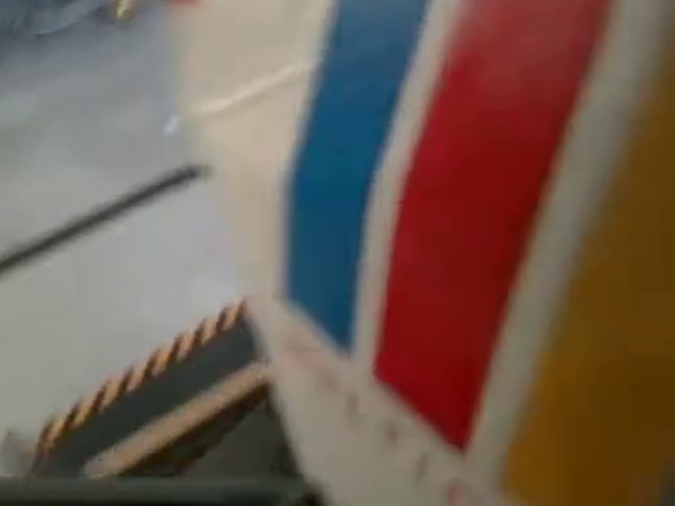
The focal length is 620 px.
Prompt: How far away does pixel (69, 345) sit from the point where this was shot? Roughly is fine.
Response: Approximately 144 cm.

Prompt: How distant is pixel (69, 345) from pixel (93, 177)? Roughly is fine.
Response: Approximately 62 cm.

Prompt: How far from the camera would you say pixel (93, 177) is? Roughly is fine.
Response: Approximately 185 cm.

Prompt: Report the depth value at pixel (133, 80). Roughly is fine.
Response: Approximately 220 cm.

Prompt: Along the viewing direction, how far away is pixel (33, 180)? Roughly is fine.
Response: Approximately 186 cm.

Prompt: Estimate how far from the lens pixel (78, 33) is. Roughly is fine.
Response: Approximately 247 cm.

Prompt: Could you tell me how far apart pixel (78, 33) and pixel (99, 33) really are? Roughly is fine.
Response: Approximately 9 cm.

